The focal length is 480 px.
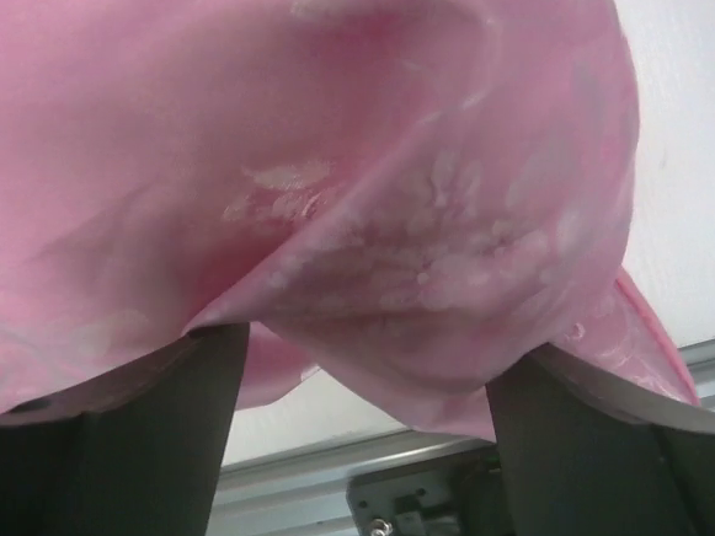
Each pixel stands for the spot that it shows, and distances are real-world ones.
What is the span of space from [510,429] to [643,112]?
8.87 inches

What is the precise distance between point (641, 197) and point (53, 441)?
297 mm

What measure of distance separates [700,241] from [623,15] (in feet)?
0.440

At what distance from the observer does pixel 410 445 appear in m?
0.323

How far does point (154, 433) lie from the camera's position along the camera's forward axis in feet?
0.280

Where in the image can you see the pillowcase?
(337,148)

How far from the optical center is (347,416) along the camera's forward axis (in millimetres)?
325

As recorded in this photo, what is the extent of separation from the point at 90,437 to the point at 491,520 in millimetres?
248

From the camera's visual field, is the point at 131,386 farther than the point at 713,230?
No

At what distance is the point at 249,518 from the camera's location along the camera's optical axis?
1.157ft

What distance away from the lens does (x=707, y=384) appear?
0.280m

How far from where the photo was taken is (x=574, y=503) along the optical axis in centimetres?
8.2

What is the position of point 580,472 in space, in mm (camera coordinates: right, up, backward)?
(38, -35, -81)

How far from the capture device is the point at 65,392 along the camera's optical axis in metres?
0.080

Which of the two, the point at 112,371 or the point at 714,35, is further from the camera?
the point at 714,35

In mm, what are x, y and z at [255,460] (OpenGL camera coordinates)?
(-73, -138, -342)

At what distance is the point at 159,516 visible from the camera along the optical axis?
0.089 metres

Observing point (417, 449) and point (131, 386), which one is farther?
point (417, 449)
